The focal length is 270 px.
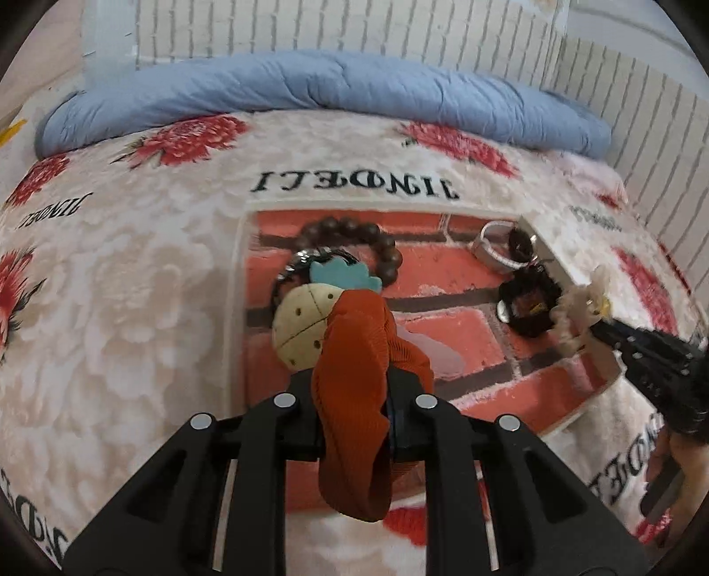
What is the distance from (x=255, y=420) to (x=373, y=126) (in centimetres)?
57.6

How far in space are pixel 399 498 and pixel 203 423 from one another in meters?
0.125

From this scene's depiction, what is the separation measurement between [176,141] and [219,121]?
4.54 inches

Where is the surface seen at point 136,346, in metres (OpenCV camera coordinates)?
(-0.161, 0.048, 0.151)

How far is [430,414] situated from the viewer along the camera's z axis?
0.069 m

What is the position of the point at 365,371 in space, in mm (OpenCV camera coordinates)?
(3, 25, 75)

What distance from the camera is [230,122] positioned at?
45.8cm

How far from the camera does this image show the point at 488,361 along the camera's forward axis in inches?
7.48

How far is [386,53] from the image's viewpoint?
0.751m

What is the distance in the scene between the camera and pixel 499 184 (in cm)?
38.9

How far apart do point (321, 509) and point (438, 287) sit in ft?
0.635

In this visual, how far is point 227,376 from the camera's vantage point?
0.512ft

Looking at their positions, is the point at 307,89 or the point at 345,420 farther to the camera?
the point at 307,89

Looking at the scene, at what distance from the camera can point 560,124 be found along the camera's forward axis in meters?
0.556

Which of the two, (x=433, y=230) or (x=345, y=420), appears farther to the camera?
(x=433, y=230)

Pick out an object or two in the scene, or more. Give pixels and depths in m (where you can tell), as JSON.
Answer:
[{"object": "cream ball charm", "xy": [301, 328], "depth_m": 0.144}, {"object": "shallow white tray", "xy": [243, 284], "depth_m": 0.193}, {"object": "white ring band", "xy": [488, 249]}, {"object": "brown bead bracelet", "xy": [355, 239]}, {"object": "orange scrunchie", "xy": [355, 399], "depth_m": 0.071}]

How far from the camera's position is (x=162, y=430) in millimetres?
122

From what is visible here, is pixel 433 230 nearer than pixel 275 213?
No
